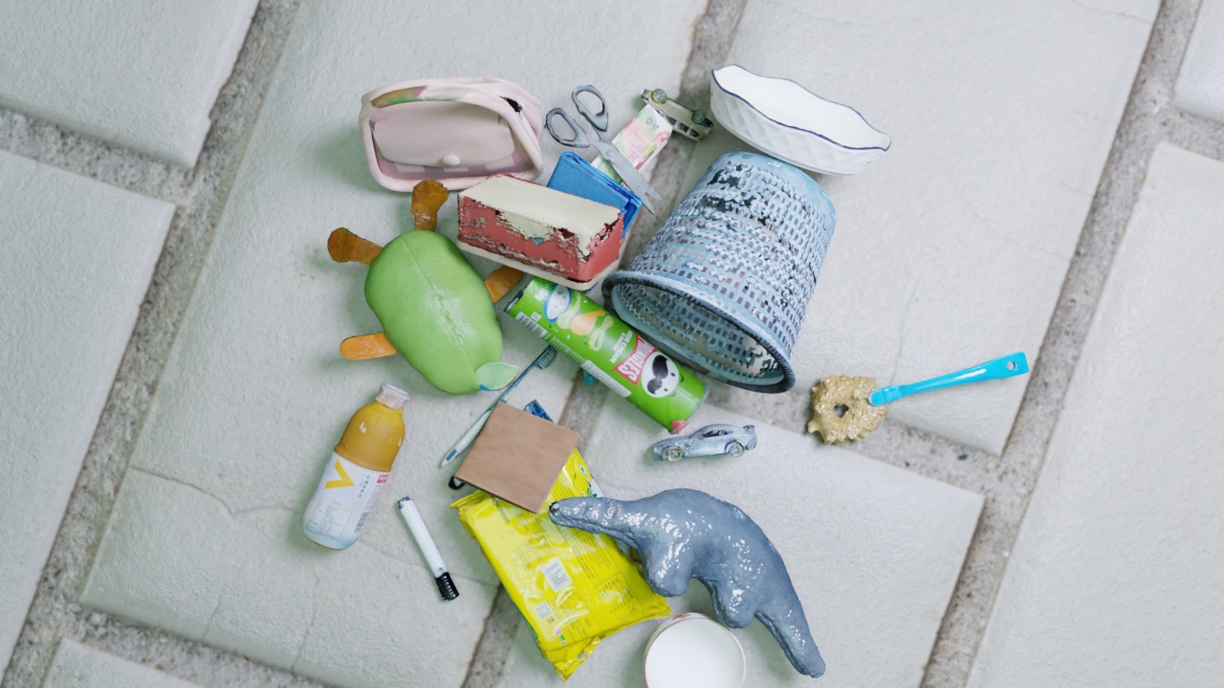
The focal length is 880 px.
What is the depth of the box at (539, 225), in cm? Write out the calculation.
Opposite edges: (458, 204), (620, 255)
Real size across the line of sight: about 17.9 cm
Apparent size = sqrt((620 - 458)^2 + (255 - 204)^2) = 170 px
Depth = focal length * real size / apparent size = 880 * 17.9 / 170 = 92.7 cm
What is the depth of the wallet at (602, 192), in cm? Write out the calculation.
Opposite edges: (556, 164), (633, 221)
Real size across the line of sight: about 10.7 cm
Apparent size = sqrt((633 - 556)^2 + (221 - 164)^2) = 96 px
Depth = focal length * real size / apparent size = 880 * 10.7 / 96 = 98.1 cm
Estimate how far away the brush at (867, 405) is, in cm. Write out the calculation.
Opposite edges: (812, 401), (1028, 371)
Real size across the line of sight: about 24.7 cm
Apparent size = sqrt((1028 - 812)^2 + (401 - 371)^2) = 218 px
Depth = focal length * real size / apparent size = 880 * 24.7 / 218 = 99.7 cm
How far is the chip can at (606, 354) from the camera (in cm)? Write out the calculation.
Opposite edges: (521, 288), (693, 414)
Real size across the line of sight: about 23.6 cm
Apparent size = sqrt((693 - 521)^2 + (414 - 288)^2) = 213 px
Depth = focal length * real size / apparent size = 880 * 23.6 / 213 = 97.5 cm
